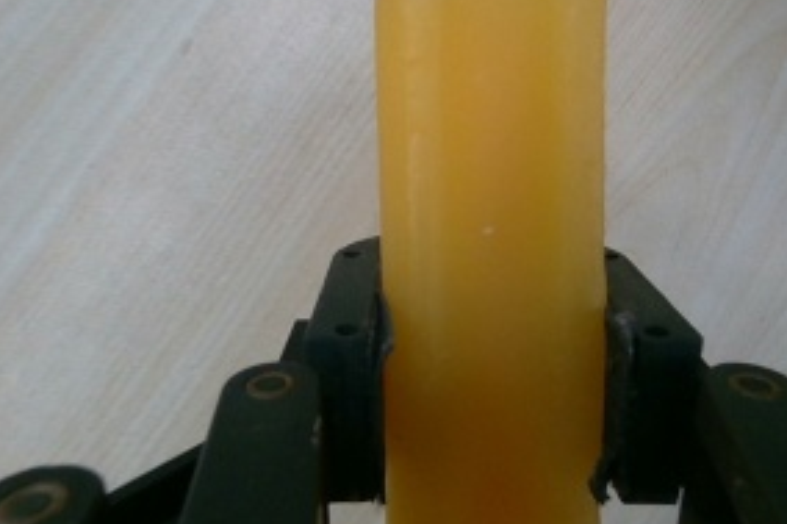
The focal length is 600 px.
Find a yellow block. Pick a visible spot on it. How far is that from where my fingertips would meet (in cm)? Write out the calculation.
Where the fingertips would meet: pixel (478, 284), depth ~ 11.4 cm
Yellow block: pixel (489, 29), depth ~ 8.0 cm
Forward = object depth - fingertip depth = 8.0 - 11.4 = -3.4 cm
Right of the fingertips ~ -0.1 cm
Down from the fingertips ~ -3.6 cm
Straight-line distance = sqrt(forward**2 + right**2 + down**2) = sqrt((-3.4)**2 + (-0.1)**2 + (-3.6)**2) = 5.0 cm
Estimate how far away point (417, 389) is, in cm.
8.5
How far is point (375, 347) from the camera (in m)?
0.08
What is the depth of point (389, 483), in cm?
8.9
